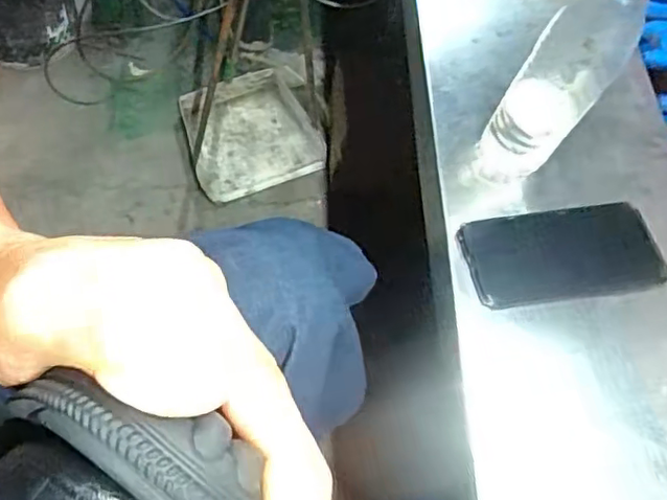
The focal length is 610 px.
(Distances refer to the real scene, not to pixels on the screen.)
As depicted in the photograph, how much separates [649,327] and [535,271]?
9.9 cm

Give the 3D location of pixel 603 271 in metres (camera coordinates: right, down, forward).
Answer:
(0.230, 0.017, 0.586)

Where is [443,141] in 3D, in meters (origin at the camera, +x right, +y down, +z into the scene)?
(0.107, -0.111, 0.639)

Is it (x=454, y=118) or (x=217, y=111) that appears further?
(x=217, y=111)

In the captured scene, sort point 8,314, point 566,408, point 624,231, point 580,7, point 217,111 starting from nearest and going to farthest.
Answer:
point 8,314 → point 580,7 → point 566,408 → point 624,231 → point 217,111

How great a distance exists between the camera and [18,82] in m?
1.624

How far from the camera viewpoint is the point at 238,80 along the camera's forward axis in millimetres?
1622

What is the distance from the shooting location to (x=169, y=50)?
1678 mm

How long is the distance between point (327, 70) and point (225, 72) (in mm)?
267

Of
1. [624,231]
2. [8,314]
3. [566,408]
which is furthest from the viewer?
[624,231]

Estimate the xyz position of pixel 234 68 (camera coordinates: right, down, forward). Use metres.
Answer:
(-0.265, -0.482, 1.568)

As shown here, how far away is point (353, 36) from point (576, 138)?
94.8cm

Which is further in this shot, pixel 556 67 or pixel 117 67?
pixel 117 67

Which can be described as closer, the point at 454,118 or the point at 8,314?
the point at 8,314

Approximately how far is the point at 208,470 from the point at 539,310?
1.518 ft

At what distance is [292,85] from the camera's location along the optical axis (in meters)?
1.602

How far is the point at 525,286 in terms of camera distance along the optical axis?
1.872 ft

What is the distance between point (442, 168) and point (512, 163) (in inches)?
2.52

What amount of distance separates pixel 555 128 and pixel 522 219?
8.6cm

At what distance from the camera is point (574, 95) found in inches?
21.26

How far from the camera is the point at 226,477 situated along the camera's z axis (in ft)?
0.493

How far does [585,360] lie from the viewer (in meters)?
0.550

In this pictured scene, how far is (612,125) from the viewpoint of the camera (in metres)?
0.670
